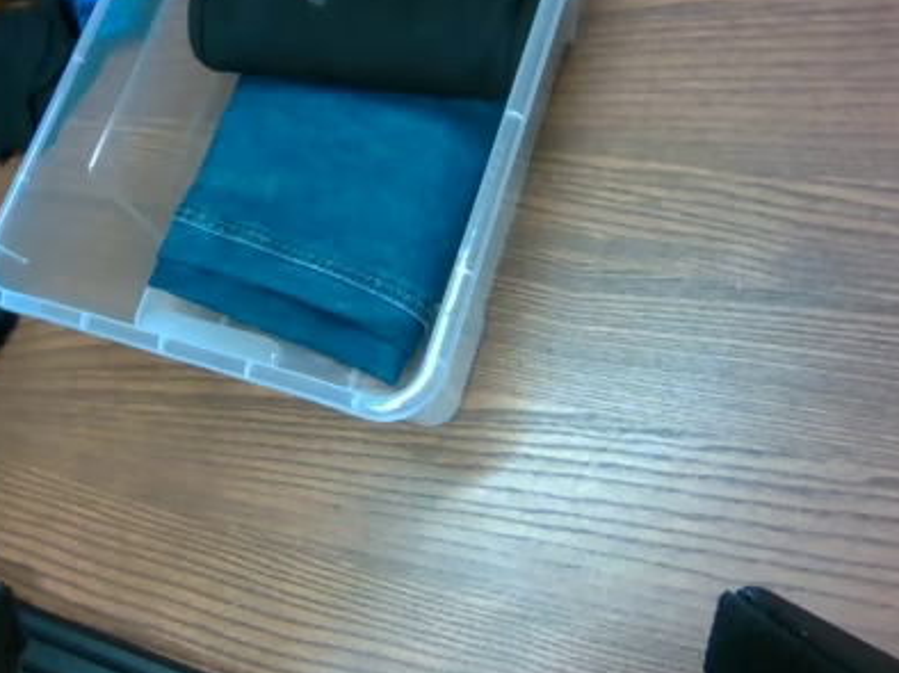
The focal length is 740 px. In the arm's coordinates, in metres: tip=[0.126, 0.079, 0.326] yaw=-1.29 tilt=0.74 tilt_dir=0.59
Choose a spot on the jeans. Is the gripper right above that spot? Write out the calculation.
Jeans: pixel (311, 245)
Going straight down, the gripper lands at: (528, 579)
Offset right in the image ~ -0.113 m
Offset up in the image ~ 0.190 m
Image right, in the arm's axes = (cos(yaw), sin(yaw)) = (cos(-1.29), sin(-1.29)) = (0.277, -0.961)
Image up, in the arm's axes = (-sin(yaw), cos(yaw)) = (0.961, 0.277)
Move = offset right * image right + offset up * image up = -0.113 * (0.277, -0.961) + 0.190 * (0.961, 0.277) = (0.151, 0.161) m
Target = tip + move = (0.126, 0.079) + (0.151, 0.161) = (0.277, 0.240) m
Length of the move = sqrt(0.151**2 + 0.161**2) = 0.221 m
Lined up (within 0.02 m)? 0.221 >= 0.02, so no
